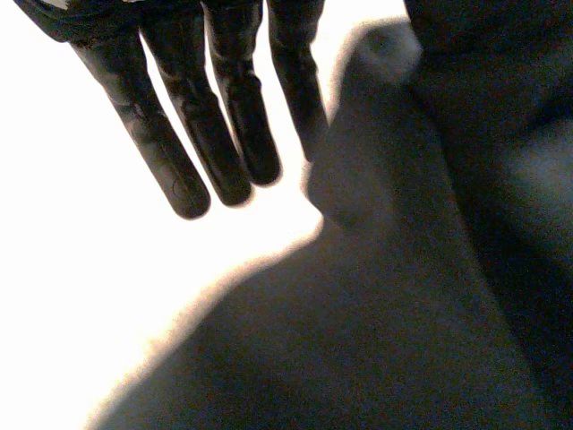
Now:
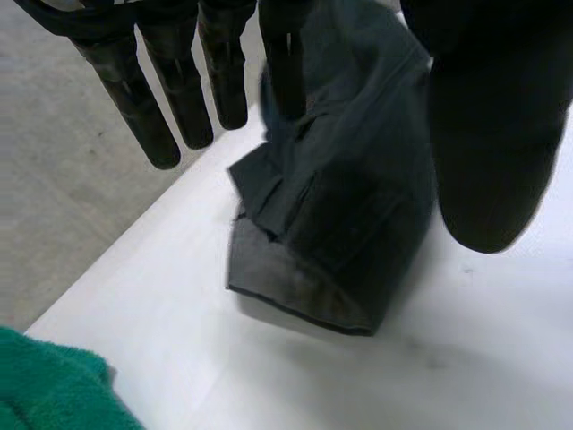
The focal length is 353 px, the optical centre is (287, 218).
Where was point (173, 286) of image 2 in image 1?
out of view
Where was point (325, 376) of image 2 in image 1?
out of view
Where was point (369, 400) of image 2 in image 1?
out of view
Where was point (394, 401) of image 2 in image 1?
out of view
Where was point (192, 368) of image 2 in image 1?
out of view
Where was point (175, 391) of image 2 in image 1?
out of view
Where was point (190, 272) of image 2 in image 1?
out of view
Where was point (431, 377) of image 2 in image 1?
out of view
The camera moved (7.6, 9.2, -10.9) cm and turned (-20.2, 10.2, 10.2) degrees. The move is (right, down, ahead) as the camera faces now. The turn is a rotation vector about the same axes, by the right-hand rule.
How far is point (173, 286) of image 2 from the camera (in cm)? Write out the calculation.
Match in image 1: out of view, so can't triangulate
Depth ≈ 38.6 cm
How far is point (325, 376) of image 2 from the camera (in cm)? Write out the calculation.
Match in image 1: out of view, so can't triangulate
Depth ≈ 21.5 cm
